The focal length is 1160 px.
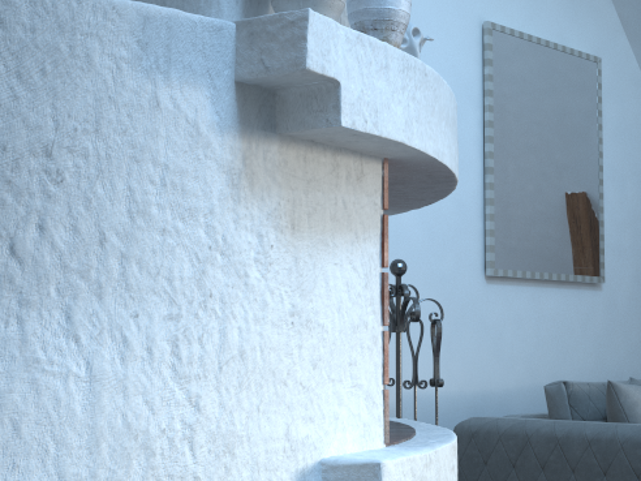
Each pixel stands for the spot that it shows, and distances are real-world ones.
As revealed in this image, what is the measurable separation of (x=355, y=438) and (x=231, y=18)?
39.4 inches

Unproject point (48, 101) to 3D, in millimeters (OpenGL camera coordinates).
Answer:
(-513, 263, -2221)

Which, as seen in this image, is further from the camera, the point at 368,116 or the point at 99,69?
the point at 368,116

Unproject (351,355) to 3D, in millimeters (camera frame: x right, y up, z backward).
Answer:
(73, -270, -2715)

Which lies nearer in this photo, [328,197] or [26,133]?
[26,133]

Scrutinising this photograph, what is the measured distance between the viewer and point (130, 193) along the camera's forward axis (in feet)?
7.53

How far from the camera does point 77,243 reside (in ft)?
7.30

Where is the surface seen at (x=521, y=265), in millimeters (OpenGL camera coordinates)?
(953, -117, -5428)

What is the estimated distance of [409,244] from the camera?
16.2 ft

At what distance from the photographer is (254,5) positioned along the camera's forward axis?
101 inches

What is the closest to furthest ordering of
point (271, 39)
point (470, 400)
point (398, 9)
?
point (271, 39), point (398, 9), point (470, 400)

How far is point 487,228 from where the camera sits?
5.28 m

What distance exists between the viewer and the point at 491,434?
4.56m

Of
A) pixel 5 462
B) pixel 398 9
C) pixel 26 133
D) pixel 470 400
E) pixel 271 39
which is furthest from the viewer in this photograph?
pixel 470 400

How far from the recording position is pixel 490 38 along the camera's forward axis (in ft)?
17.6

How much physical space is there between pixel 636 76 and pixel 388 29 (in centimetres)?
401

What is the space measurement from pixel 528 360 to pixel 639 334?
1026 mm

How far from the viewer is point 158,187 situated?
2.33 m

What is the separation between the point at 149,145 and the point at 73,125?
157 mm

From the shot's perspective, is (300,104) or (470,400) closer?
(300,104)

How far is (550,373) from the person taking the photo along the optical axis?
5589 mm

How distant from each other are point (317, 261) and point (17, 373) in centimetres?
78

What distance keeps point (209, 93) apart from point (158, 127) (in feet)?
0.49
